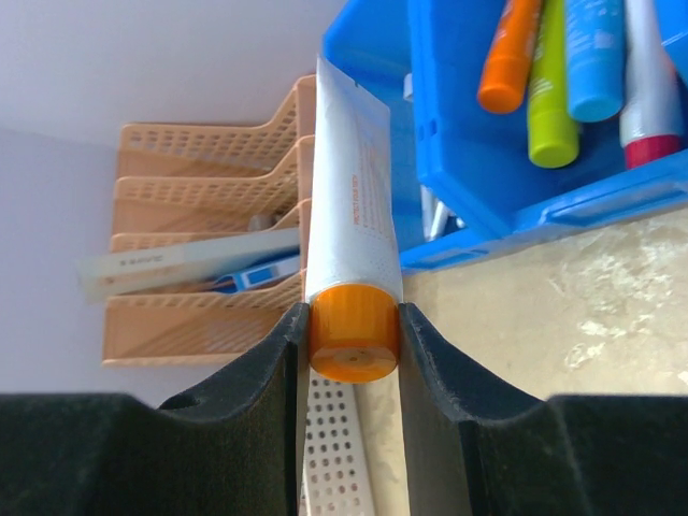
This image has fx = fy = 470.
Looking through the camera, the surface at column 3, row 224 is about 667 millimetres away.
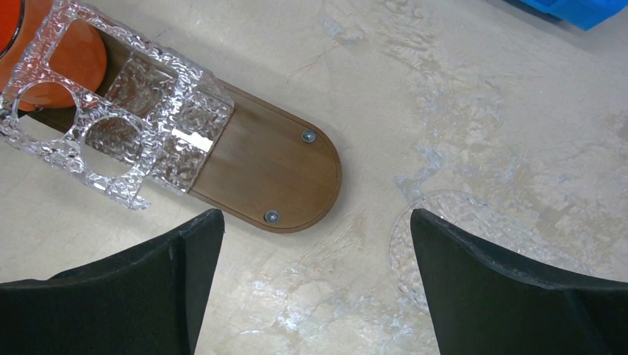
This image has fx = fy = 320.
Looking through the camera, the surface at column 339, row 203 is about 305 millimetres away.
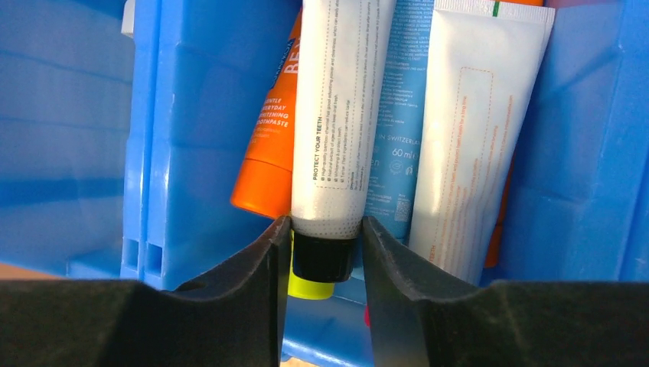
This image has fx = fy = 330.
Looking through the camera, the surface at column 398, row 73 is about 160 millimetres away.
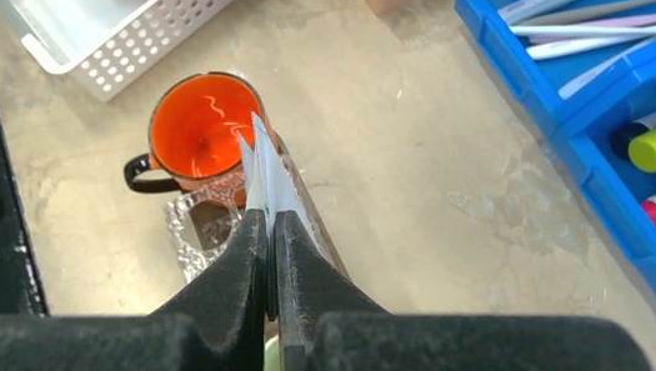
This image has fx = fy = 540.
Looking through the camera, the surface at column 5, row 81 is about 559 millimetres away.
